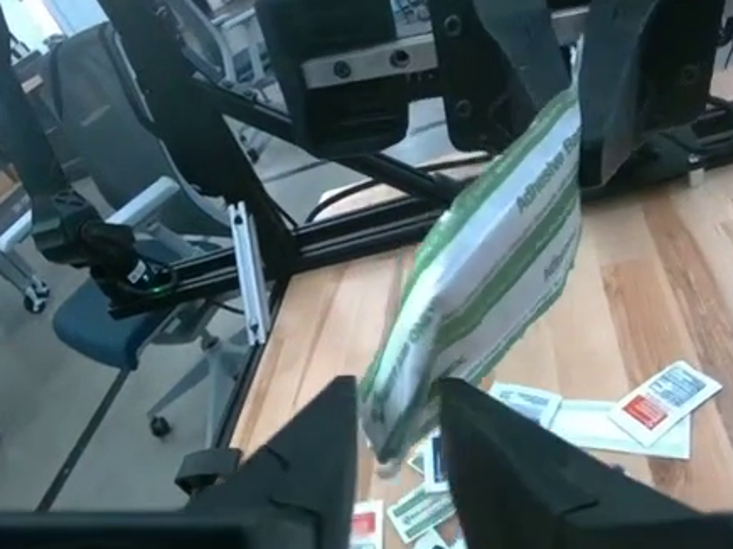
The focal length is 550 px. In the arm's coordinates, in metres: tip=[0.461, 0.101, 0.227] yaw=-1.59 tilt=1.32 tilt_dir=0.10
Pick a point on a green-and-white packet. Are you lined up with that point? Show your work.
Green-and-white packet: pixel (494, 255)
Going straight down, the gripper lands at: (400, 397)
Offset right in the image ≈ 0.027 m
Offset up in the image ≈ 0.015 m
Image right, in the arm's axes = (cos(yaw), sin(yaw)) = (cos(-1.59), sin(-1.59)) = (-0.019, -1.000)
Image up, in the arm's axes = (-sin(yaw), cos(yaw)) = (1.000, -0.019)
Move = offset right × image right + offset up × image up = 0.027 × (-0.019, -1.000) + 0.015 × (1.000, -0.019) = (0.014, -0.027) m
Goal = tip + move = (0.461, 0.101) + (0.014, -0.027) = (0.475, 0.074) m
Distance to move = √(0.014² + (-0.027)²) = 0.030 m
Lined up (within 0.02 m)? 0.030 ≥ 0.02, so no
